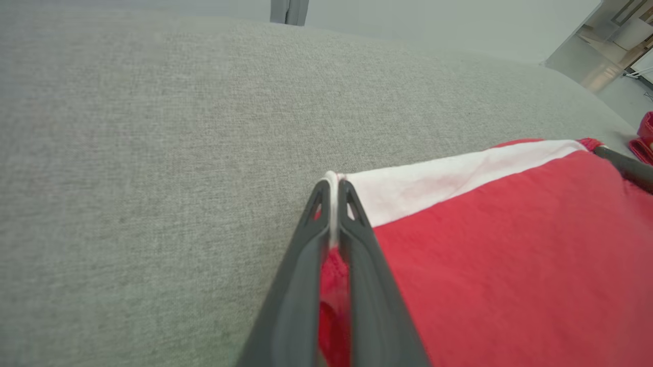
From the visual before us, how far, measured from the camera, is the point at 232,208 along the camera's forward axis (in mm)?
116

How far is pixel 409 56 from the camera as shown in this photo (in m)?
0.276

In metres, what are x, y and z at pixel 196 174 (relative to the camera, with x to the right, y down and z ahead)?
(-0.064, -0.001, 0.121)

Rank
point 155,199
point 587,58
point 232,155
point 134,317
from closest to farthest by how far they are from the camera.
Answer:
point 134,317 → point 155,199 → point 232,155 → point 587,58

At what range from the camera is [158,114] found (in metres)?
0.137

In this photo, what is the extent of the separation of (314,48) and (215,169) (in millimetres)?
163

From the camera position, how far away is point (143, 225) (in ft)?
0.336

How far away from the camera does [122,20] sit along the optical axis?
7.39 inches

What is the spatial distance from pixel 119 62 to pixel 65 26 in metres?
0.068

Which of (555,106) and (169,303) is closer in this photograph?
(169,303)

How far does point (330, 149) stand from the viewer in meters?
0.153

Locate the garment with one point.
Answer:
(510, 255)

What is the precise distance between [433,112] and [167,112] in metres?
0.194

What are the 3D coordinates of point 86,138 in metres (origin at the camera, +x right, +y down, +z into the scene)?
(-0.118, -0.018, 0.117)

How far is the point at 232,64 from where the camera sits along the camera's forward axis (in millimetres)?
180

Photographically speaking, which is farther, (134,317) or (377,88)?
(377,88)

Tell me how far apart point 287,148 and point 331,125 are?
3.8cm

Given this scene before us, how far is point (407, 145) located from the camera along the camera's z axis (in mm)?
173
